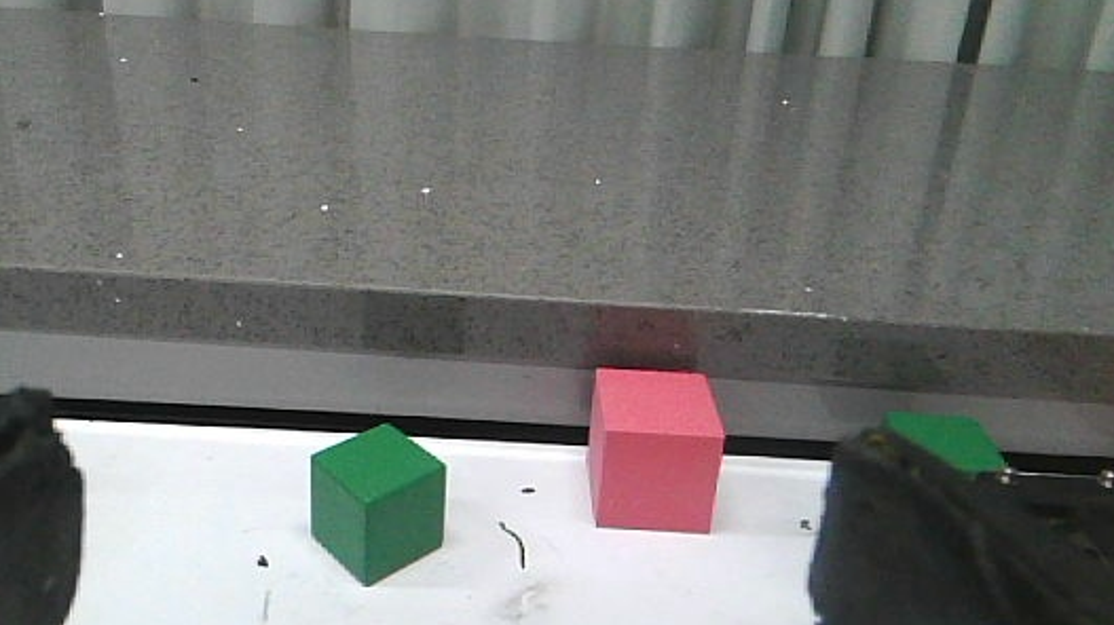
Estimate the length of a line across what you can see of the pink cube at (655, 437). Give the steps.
True span ≈ 8.0 cm
Edge pixels: (650, 529), (660, 373)
Span in pixels = √((660 - 650)² + (529 - 373)²) = 156 px
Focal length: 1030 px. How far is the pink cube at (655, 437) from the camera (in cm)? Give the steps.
Depth = focal length × true span / span in pixels = 1030 × 8.0 / 156 = 52.8 cm
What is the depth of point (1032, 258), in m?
0.653
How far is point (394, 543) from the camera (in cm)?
49.0
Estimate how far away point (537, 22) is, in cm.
113.9
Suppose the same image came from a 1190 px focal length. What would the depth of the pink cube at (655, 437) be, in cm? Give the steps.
Depth = focal length × true span / span in pixels = 1190 × 8.0 / 156 = 61.0 cm
